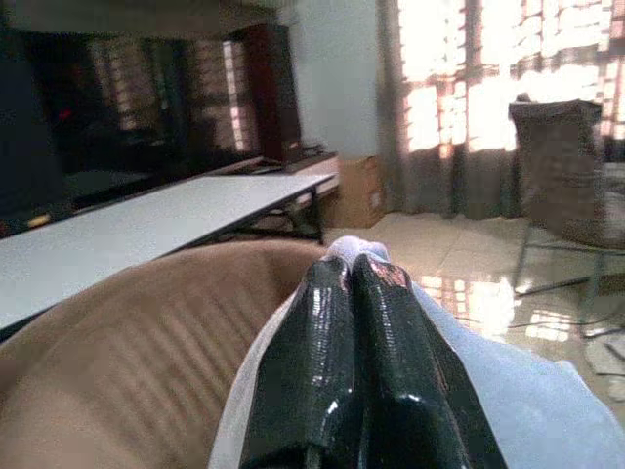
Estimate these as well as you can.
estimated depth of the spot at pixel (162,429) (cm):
60
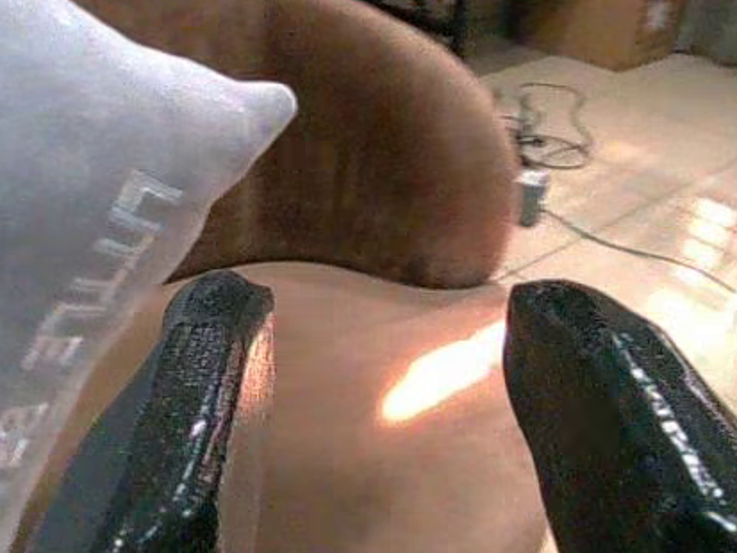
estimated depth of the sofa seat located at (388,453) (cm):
61
